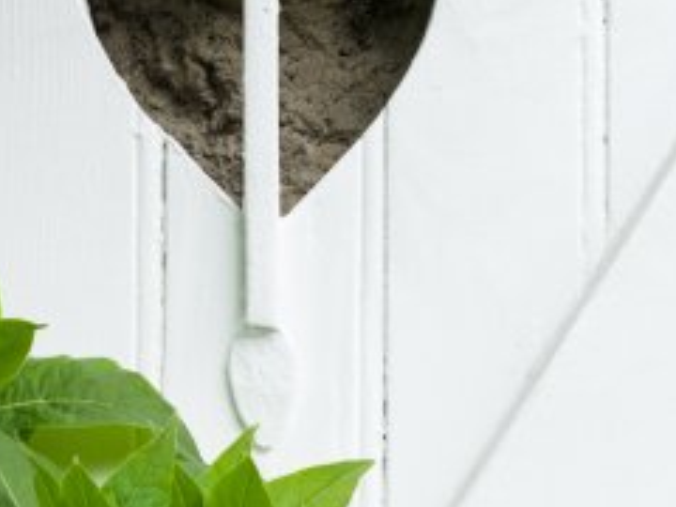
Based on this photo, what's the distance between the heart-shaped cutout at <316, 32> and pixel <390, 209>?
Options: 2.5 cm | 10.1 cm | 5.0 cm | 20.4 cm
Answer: 10.1 cm
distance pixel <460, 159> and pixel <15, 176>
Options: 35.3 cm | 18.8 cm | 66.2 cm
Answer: 18.8 cm
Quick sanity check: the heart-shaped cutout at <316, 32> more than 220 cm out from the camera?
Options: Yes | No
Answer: No
